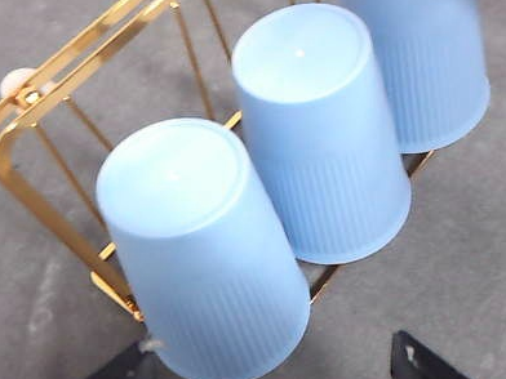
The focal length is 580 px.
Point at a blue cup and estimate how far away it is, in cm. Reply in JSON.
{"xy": [209, 266], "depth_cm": 21.1}
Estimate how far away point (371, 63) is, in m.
0.231
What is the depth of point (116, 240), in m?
0.216
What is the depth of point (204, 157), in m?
0.216
